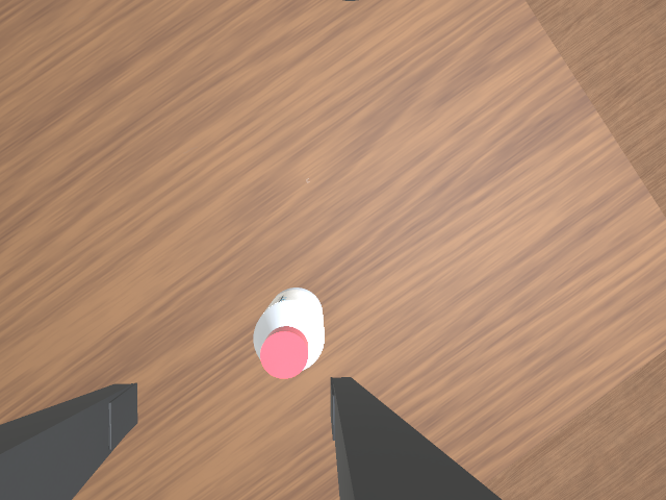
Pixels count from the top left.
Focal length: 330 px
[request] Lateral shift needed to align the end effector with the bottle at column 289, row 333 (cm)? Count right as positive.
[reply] +1.6
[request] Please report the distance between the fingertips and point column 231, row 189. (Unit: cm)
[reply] 22.8
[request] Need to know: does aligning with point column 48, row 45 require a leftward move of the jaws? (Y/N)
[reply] Y
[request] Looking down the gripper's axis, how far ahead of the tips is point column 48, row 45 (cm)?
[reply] 18.8
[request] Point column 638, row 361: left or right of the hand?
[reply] right
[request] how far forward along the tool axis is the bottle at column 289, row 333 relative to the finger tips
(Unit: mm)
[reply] 75
